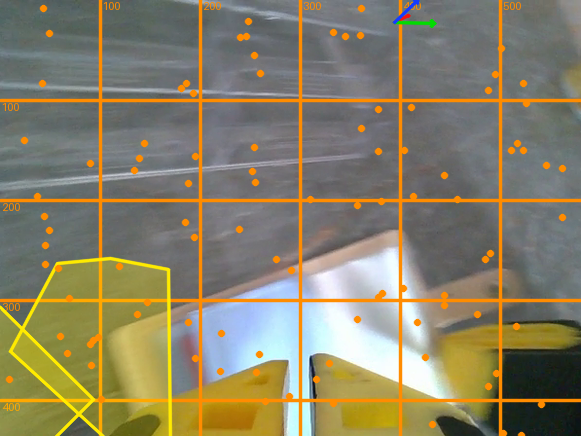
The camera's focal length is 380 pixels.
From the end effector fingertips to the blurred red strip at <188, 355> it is 0.060 meters.
